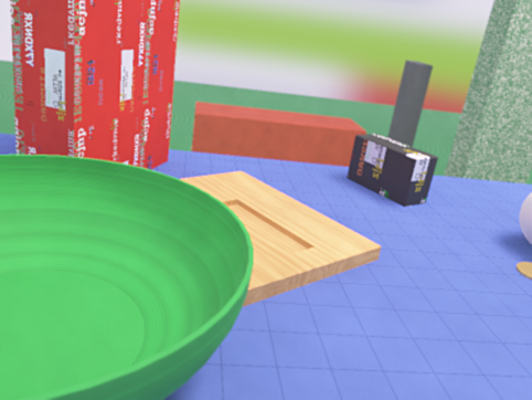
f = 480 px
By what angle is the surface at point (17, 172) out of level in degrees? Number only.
80
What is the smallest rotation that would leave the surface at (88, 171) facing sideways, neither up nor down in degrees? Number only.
6
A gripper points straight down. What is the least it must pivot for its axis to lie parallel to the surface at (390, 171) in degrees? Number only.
0
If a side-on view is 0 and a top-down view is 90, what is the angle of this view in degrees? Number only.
21
